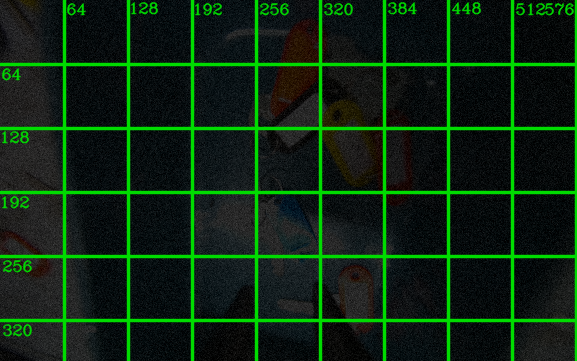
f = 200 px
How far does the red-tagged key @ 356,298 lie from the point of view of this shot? Approx. 0.136 meters.
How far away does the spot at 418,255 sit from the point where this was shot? Approx. 0.116 meters.
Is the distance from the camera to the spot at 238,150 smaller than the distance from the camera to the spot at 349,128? Nope.
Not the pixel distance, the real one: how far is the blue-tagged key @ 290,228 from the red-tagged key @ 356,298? Approx. 0.063 meters.
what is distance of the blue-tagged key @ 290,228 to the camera Approx. 0.130 meters.
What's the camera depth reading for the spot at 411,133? Approx. 0.108 meters.
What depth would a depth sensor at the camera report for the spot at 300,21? Approx. 0.104 meters.
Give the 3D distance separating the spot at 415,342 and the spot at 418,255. Approx. 0.044 meters.
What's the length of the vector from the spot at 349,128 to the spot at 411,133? Approx. 0.036 meters.
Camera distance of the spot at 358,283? Approx. 0.133 meters.
